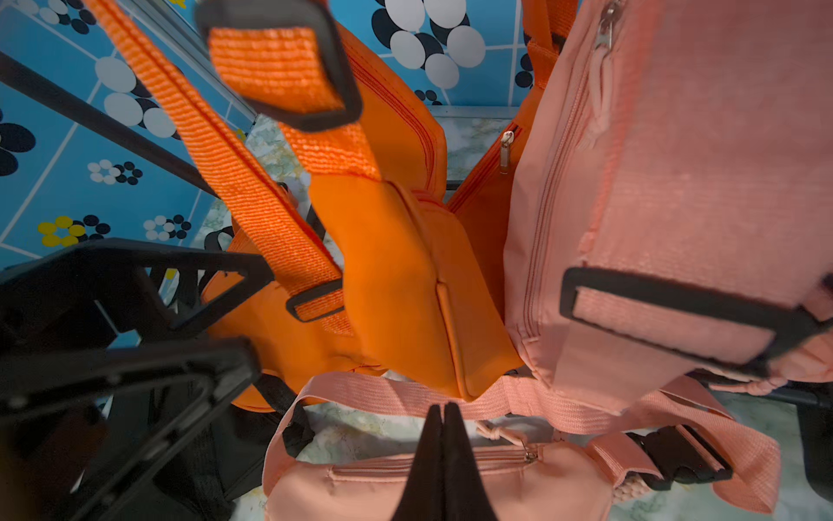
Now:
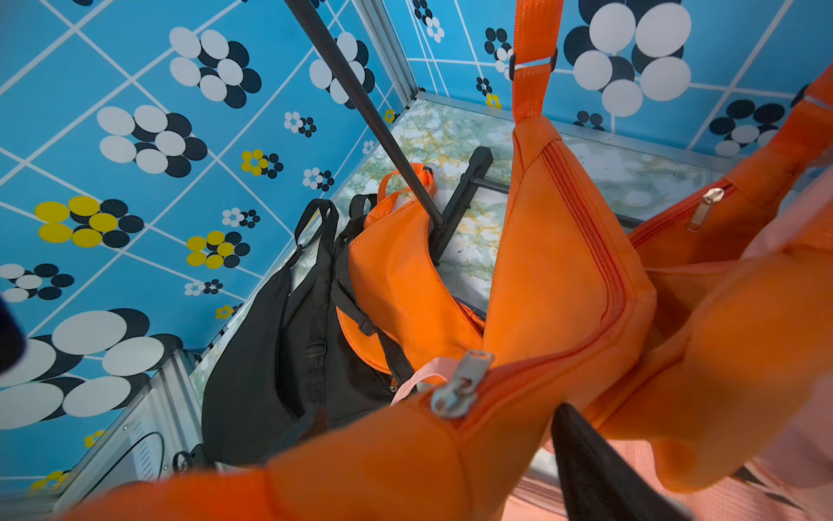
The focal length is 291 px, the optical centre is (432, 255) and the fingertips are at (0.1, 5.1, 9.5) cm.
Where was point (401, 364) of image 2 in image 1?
[284, 395]
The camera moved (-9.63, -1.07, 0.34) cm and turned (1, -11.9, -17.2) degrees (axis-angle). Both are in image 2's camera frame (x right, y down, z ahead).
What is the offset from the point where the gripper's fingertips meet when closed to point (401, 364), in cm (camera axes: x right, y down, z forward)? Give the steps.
Same point in image 1: (284, 395)
Lens distortion: small
Without the rotation = (284, 395) rotated by (-1, 11.9, 17.2) degrees = (321, 351)
Disparity in x = 321 − 401 = -80 px
Pixels from centre = 321 − 432 = -111 px
Depth = (focal length × move right − pixels from centre × move ahead) ÷ disparity = (291 × (-9.63) − (-111) × 0.34) ÷ (-80) = (-2802.33 − (-37.74)) ÷ (-80) = -2764.59 ÷ (-80) = 34.6 cm
Right of the camera ≈ -3.6 cm
Down from the camera ≈ 12.1 cm
Offset = (right, down, depth) − fingertips = (-3.6, 12.1, 34.6) − (0.1, 5.1, 9.5) = (-3.7, 7.0, 25.1) cm
Between the fingers? no
